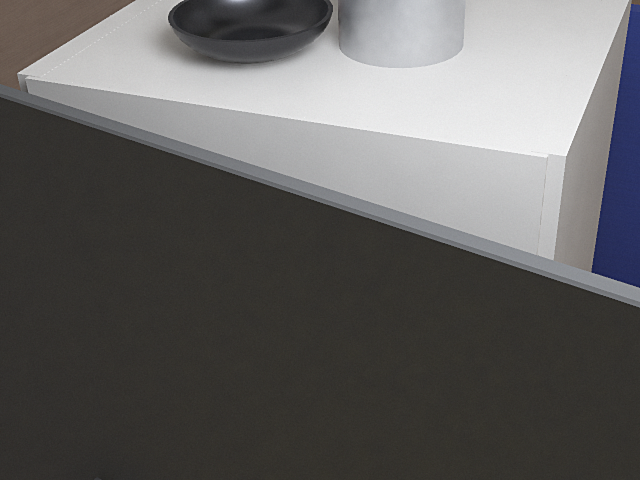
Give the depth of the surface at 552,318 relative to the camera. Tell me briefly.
It's roughly 26.8 cm from the lens.
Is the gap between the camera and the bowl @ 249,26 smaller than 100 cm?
yes
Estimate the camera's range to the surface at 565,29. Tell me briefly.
Close to 60.5 cm.
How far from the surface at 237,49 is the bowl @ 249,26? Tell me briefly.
They're about 7.8 cm apart.
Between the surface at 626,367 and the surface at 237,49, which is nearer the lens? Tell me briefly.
The surface at 626,367 sits closer.
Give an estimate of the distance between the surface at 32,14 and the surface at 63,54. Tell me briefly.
approx 371.4 cm
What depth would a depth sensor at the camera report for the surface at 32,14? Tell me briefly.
405.2 cm or so.
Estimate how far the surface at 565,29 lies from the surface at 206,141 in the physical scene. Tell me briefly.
approx 24.4 cm
